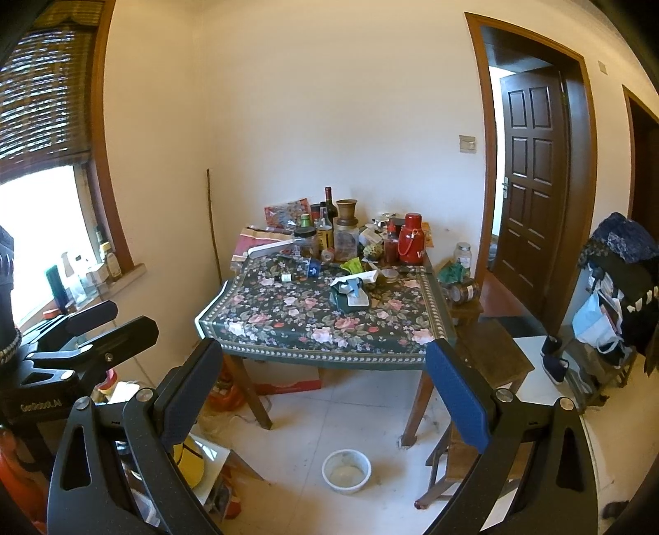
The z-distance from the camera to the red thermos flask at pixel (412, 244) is 878mm.
